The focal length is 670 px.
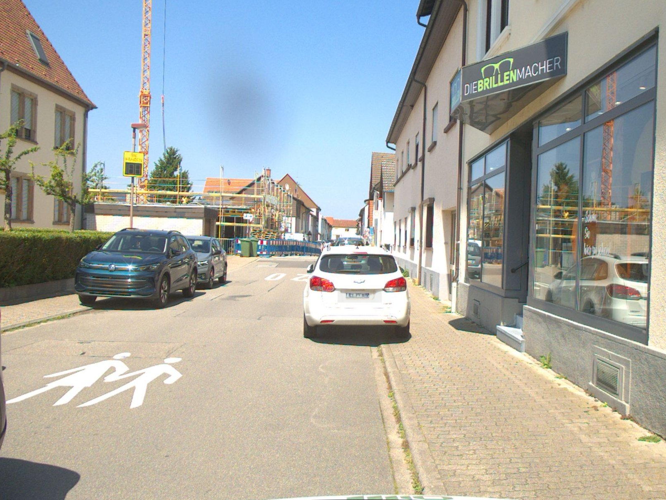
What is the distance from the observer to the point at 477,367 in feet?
27.8

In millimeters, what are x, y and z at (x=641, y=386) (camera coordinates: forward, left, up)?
(5713, -2672, -1127)

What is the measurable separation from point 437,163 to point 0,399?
17530mm

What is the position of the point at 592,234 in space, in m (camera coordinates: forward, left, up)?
(7.35, -2.89, 0.17)

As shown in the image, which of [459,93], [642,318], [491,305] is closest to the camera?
[642,318]

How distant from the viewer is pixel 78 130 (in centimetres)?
3558

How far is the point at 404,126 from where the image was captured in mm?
33256

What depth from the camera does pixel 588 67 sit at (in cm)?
733

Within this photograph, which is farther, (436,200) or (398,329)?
(436,200)

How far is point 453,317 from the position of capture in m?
14.0

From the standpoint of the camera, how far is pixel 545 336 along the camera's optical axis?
8.55m

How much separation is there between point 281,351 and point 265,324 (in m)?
3.00

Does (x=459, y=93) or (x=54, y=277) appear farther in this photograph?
(x=54, y=277)

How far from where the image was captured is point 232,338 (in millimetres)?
10958

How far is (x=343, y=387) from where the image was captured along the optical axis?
7556 millimetres

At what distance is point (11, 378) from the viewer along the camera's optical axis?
143 inches

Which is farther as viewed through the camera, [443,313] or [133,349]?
[443,313]

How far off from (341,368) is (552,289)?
10.5 ft

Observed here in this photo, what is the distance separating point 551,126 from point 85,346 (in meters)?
7.17

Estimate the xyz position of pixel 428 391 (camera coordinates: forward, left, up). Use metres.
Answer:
(7.15, -1.02, -1.44)

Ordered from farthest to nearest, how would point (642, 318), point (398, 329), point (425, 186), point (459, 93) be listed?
point (425, 186), point (398, 329), point (459, 93), point (642, 318)

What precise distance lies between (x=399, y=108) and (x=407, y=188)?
138 inches

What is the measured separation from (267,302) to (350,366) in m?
8.16
